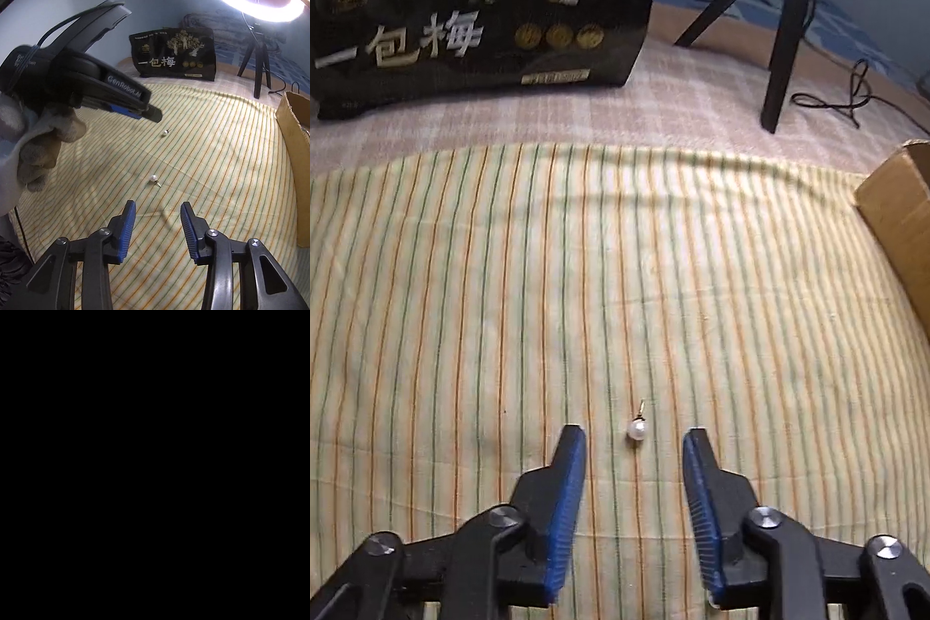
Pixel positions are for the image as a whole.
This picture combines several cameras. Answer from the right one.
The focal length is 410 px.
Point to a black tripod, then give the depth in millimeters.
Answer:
(789, 21), 238 millimeters

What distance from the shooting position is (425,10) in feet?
0.585

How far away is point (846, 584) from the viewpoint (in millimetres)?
56

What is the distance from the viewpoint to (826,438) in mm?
182

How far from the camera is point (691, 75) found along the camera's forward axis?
0.303 m

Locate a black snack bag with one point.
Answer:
[469, 8]

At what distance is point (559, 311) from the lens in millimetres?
185

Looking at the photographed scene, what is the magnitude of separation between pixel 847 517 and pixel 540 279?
0.194 meters

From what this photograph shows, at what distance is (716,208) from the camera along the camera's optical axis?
0.231 metres

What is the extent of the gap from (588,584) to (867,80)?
0.611 metres

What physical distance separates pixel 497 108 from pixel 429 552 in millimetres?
255

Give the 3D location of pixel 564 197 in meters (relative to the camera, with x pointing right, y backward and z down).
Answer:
(-0.029, -0.212, -0.060)

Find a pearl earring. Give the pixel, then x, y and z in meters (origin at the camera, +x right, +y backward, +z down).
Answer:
(635, 430), at (0.007, -0.166, 0.050)

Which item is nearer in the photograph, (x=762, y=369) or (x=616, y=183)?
(x=762, y=369)

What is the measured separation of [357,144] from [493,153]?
0.313 ft

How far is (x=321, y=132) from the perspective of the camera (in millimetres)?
207

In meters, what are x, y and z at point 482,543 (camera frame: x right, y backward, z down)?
(-0.026, -0.064, 0.043)

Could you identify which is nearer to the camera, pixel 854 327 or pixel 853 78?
pixel 854 327

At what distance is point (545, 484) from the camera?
8.7 cm

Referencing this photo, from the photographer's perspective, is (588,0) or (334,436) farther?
(588,0)

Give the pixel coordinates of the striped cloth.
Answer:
(361,313)
